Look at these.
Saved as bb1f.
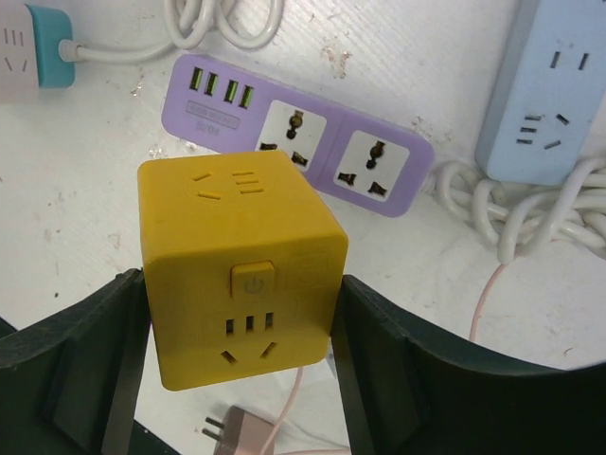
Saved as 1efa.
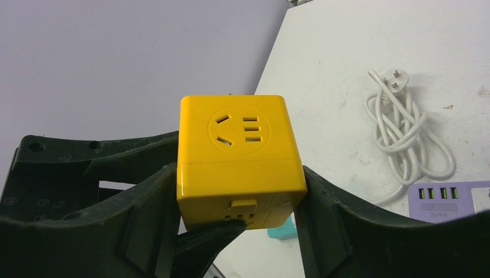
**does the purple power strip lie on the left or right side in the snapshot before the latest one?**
Left

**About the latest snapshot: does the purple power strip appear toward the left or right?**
Right

